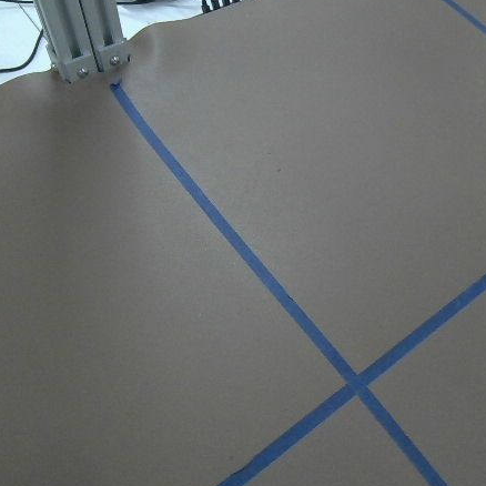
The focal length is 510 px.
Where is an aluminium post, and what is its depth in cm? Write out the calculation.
Pixel: (81, 30)
Edges: (45, 34), (118, 15)
Span in pixels = √((118 - 45)² + (34 - 15)²) = 75 px
Real span ≈ 6.5 cm
Depth = focal length · real span / span in pixels = 510 · 6.5 / 75 = 44.2 cm
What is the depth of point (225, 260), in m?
0.41
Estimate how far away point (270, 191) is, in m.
0.44
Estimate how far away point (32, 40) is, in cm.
62.8
